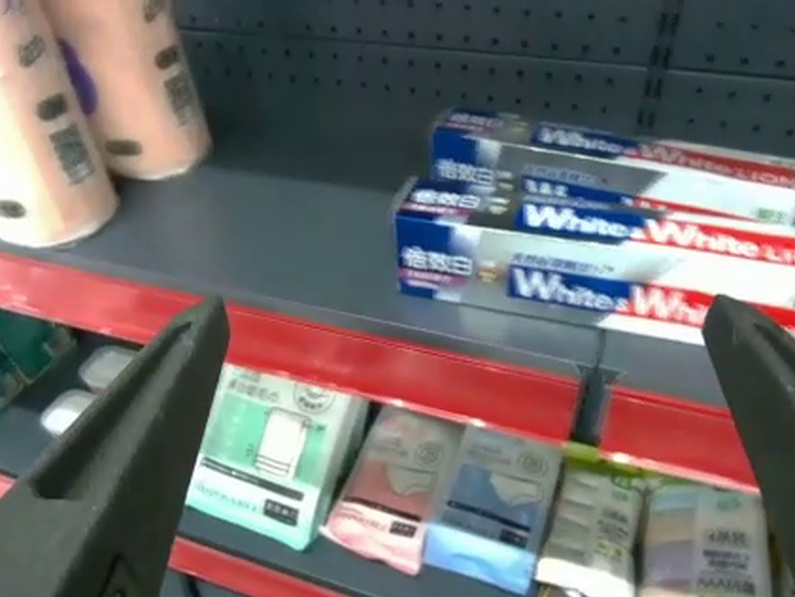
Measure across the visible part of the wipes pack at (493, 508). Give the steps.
Physical size ≈ 11.7 cm
Endpoints: (440, 494), (544, 522)
Apparent size = sqrt((544 - 440)^2 + (522 - 494)^2) = 108 px
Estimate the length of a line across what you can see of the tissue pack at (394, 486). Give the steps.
Physical size ≈ 10.4 cm
Endpoints: (352, 473), (435, 500)
Apparent size = sqrt((435 - 352)^2 + (500 - 473)^2) = 87 px
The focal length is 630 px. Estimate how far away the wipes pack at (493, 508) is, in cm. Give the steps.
Distance from the camera = focal length * physical size / apparent size = 630 * 11.7 / 108 = 68.2 cm
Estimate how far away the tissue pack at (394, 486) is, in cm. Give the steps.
Distance from the camera = focal length * physical size / apparent size = 630 * 10.4 / 87 = 75.3 cm
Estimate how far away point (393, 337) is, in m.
0.36
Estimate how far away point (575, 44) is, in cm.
50.6
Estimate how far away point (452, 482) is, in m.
0.72
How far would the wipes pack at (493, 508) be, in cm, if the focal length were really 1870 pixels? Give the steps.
Distance from the camera = focal length * physical size / apparent size = 1870 * 11.7 / 108 = 202.6 cm
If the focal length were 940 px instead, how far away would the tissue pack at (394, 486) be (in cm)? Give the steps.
Distance from the camera = focal length * physical size / apparent size = 940 * 10.4 / 87 = 112.4 cm
